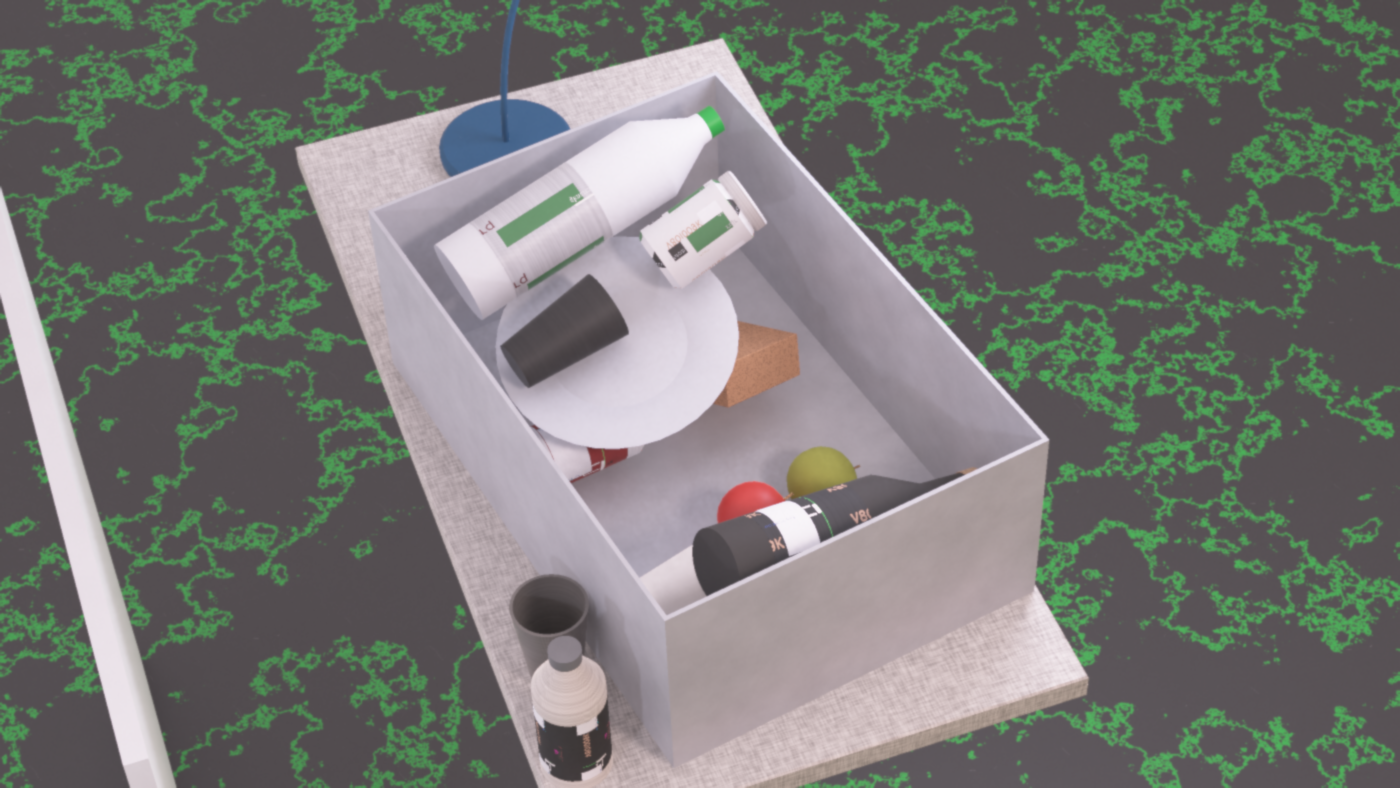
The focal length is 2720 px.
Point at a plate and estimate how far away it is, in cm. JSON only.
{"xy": [637, 367], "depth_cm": 269.0}
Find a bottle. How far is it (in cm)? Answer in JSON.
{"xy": [573, 209], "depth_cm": 267.3}
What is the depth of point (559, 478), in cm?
245.2
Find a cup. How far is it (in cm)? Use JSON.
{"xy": [565, 332], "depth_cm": 264.2}
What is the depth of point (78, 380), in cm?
396.0
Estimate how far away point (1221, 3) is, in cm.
446.3
